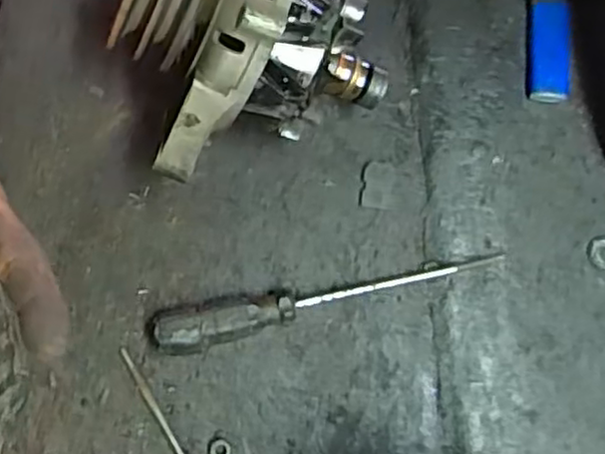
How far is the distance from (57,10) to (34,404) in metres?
0.262

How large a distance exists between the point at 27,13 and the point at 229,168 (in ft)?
0.592

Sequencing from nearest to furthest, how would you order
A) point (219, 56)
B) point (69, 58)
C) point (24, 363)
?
point (219, 56), point (24, 363), point (69, 58)

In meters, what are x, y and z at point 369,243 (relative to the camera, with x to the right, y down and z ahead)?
(0.040, 0.010, 0.449)

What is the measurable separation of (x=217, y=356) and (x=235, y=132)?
0.143m

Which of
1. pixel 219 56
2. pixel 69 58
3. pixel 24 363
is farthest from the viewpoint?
pixel 69 58

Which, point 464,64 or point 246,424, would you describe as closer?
point 246,424

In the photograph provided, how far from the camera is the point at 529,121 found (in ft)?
1.554

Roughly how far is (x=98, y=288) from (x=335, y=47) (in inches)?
8.01

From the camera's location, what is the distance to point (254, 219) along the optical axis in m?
0.447

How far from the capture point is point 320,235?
1.468ft

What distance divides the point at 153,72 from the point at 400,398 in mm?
255

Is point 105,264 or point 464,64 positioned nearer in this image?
point 105,264

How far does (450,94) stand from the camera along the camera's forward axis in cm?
47.4

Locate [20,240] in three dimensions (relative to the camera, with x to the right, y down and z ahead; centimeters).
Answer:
(-11.6, 0.6, 28.2)

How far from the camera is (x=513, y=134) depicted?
1.548ft

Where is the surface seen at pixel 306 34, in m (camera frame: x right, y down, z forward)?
(0.002, -0.103, 0.377)

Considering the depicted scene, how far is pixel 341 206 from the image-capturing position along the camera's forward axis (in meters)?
0.452

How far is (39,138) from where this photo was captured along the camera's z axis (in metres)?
0.442

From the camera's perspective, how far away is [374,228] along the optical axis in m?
0.451

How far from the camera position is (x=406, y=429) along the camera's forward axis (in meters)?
0.431

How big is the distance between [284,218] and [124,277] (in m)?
0.107
